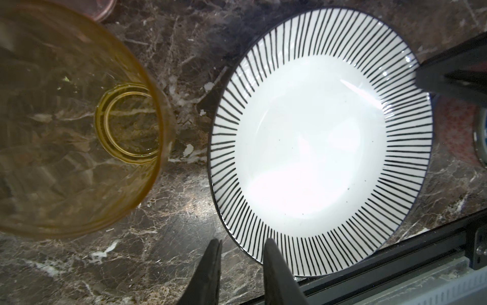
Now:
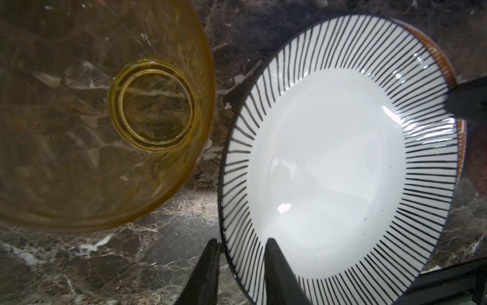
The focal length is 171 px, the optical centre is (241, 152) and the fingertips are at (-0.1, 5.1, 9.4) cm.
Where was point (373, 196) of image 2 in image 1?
[356, 169]
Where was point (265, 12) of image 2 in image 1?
[223, 22]
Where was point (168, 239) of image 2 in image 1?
[167, 238]
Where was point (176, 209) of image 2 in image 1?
[170, 211]
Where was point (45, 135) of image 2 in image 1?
[47, 164]
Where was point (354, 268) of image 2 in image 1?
[336, 229]
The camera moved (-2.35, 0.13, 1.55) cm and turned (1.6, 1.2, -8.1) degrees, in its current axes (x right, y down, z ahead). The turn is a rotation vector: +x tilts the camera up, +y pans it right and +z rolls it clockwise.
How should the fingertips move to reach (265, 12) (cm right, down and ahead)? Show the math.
Same point in image 1: (223, 22)
Lens distortion: small
Corrected for the turn = (223, 22) rotated by (-1.6, -1.2, 8.1) degrees = (238, 28)
Shift in x = 238 - 265 = -27 px
Pixels from centre = 238 - 241 = -3 px
Depth = (focal length * move right - pixels from centre * move ahead) / shift = (171 * (-2.35) - (-3) * 1.55) / (-27) = (-401.85 - (-4.65)) / (-27) = -397.2 / (-27) = 14.7 cm
Right of the camera: about 2.1 cm
Down from the camera: about -11.3 cm
Offset = (right, down, depth) - fingertips = (2.1, -11.3, 14.7) - (-0.1, 5.1, 9.4) = (2.2, -16.4, 5.3) cm
Would the fingertips close on that exact spot? no
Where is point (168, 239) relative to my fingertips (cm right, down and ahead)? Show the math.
Same point in image 1: (167, 238)
Lens distortion: small
Corrected for the turn = (167, 238) rotated by (-1.6, -1.2, 8.1) degrees = (150, 233)
Shift in x = 150 - 168 = -18 px
Pixels from centre = 150 - 241 = -91 px
Depth = (focal length * move right - pixels from centre * move ahead) / shift = (171 * (-2.35) - (-91) * 1.55) / (-18) = (-401.85 - (-141.05)) / (-18) = -260.8 / (-18) = 14.5 cm
Right of the camera: about -6.2 cm
Down from the camera: about 6.9 cm
Offset = (right, down, depth) - fingertips = (-6.2, 6.9, 14.5) - (-0.1, 5.1, 9.4) = (-6.1, 1.8, 5.1) cm
Would the fingertips close on that exact spot? no
